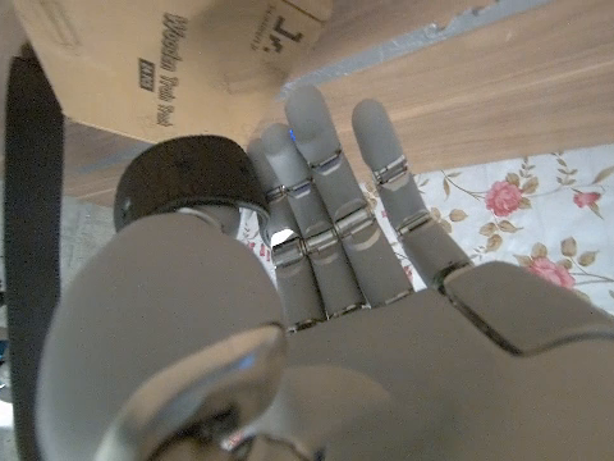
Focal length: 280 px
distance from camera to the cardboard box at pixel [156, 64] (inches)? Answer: about 7.4 inches
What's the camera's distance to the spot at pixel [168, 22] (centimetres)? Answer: about 15.9 centimetres
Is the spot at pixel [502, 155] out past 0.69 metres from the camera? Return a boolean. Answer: false
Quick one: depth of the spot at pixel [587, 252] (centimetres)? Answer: about 35.4 centimetres
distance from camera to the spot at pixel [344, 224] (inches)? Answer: about 4.3 inches
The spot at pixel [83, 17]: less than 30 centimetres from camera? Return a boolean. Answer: true
